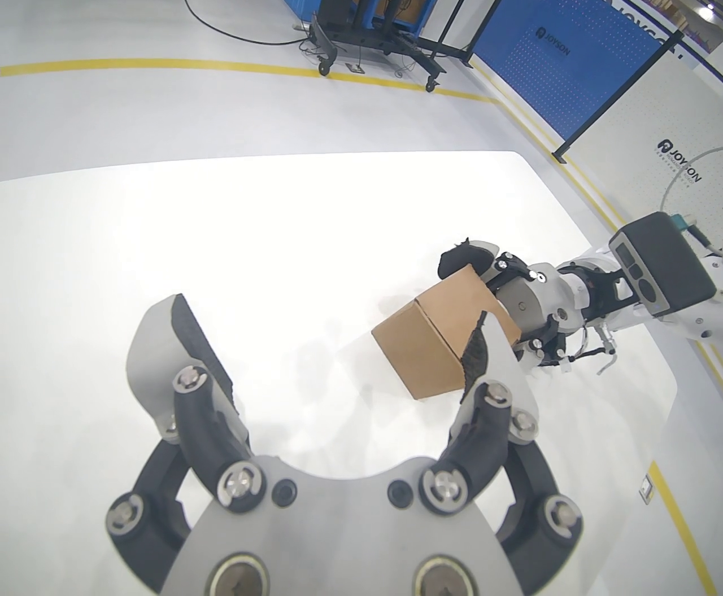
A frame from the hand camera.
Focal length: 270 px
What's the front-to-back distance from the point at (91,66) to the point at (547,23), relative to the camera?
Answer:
1.04 meters
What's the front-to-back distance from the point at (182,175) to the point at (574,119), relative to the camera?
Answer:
1.98 meters
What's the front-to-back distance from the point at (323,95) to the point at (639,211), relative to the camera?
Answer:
0.53 meters
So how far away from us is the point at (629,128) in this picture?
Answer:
1.96 meters
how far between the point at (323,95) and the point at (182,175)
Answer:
1.70 meters
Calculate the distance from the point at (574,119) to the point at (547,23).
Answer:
0.90 meters
